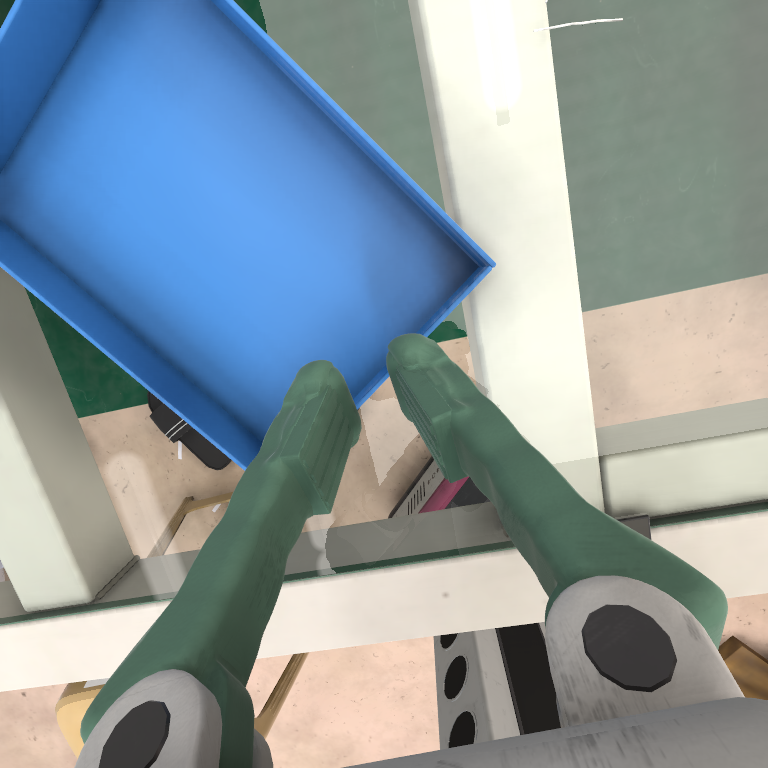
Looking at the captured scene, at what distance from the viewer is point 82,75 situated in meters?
0.168

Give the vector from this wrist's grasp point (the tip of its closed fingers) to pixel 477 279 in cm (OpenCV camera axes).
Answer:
(3.8, -3.9, 1.7)

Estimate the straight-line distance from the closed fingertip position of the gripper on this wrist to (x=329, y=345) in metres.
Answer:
0.059

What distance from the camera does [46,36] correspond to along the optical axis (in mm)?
155

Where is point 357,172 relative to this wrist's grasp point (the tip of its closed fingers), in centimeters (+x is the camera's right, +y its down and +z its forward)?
(-0.7, -8.6, 3.4)

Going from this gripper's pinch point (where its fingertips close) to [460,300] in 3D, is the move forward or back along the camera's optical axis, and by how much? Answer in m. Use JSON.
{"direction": "forward", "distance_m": 0.019}

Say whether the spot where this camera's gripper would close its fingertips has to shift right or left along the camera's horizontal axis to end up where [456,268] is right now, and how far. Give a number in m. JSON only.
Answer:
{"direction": "right", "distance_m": 0.034}

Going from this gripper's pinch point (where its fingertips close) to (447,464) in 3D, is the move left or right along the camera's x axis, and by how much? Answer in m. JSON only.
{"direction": "right", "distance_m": 0.019}

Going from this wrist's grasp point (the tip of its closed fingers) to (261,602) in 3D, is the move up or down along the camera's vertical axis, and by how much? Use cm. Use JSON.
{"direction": "down", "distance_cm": 4.3}

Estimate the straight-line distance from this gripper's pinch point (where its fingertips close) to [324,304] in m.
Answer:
0.064

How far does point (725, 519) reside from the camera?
19.9 cm

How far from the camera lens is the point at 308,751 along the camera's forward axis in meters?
1.300

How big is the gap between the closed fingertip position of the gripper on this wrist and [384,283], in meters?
0.062

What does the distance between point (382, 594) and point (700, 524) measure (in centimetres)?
15.9

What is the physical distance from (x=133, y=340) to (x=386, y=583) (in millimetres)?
171

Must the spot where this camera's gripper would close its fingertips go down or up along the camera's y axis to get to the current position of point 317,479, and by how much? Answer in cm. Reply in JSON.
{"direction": "down", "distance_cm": 2.3}

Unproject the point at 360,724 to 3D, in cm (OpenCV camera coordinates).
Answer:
(-7.1, 102.1, 125.9)

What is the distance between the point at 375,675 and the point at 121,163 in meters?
1.397

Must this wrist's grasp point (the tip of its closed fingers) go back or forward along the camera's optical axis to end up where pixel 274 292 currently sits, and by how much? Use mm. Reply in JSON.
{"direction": "forward", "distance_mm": 48}

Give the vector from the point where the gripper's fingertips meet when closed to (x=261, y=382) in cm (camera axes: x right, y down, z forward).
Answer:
(-5.3, -0.1, 5.9)
